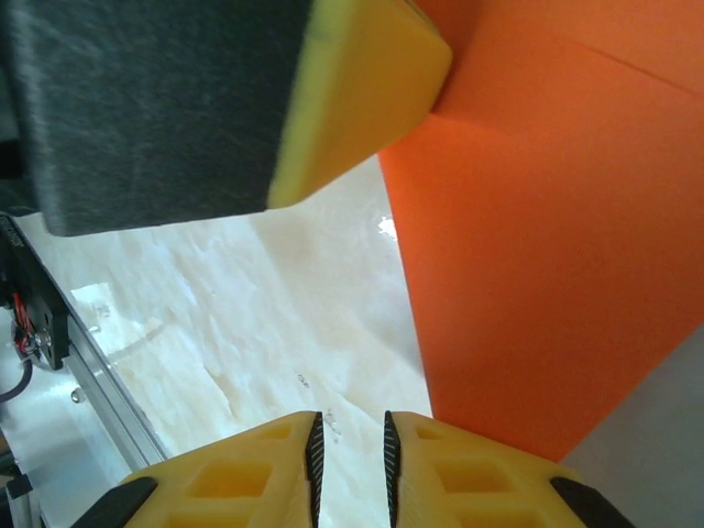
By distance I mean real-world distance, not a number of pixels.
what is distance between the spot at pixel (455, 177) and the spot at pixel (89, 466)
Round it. Straight-line distance, the spot at pixel (455, 177) to the spot at pixel (89, 466): 41cm.
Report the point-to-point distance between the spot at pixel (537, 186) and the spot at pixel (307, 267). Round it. In the real scene, the spot at pixel (537, 186) and the spot at pixel (307, 267) are separated by 7cm, point to point.
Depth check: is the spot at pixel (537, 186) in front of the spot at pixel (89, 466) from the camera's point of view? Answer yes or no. Yes.
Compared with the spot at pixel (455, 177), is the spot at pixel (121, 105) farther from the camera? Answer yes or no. No.
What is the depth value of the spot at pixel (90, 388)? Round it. By my estimate, the spot at pixel (90, 388) is 30cm from the camera.
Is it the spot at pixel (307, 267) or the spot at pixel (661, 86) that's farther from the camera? Of the spot at pixel (307, 267) and the spot at pixel (661, 86), the one sitting further away is the spot at pixel (307, 267).
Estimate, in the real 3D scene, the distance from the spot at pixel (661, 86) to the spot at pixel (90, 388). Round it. The direct distance between the spot at pixel (661, 86) and the spot at pixel (90, 388) works out to 35cm.
